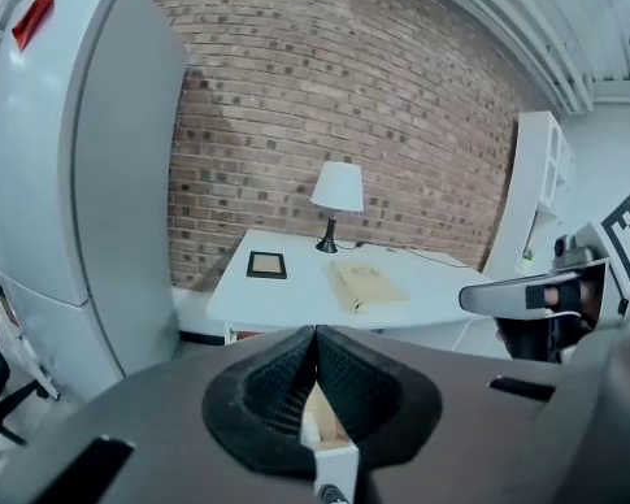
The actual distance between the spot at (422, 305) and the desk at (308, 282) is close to 35 cm.
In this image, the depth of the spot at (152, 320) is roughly 69 cm.
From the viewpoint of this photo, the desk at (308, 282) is 56 cm away.
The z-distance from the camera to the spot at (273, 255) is 66 cm.
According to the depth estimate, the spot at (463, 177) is 104 cm from the camera.
